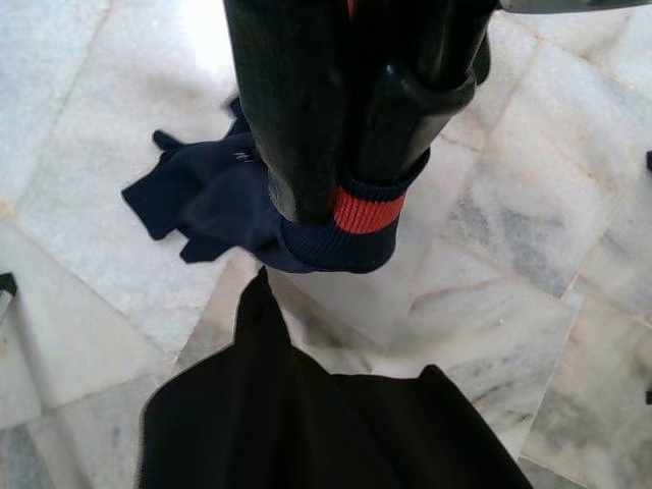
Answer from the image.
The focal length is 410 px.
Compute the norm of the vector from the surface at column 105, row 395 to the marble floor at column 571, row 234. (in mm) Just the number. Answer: 829
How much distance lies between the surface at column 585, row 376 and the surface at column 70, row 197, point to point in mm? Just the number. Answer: 929
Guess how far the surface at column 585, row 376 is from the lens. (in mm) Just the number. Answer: 745
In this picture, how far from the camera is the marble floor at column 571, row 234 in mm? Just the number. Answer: 689
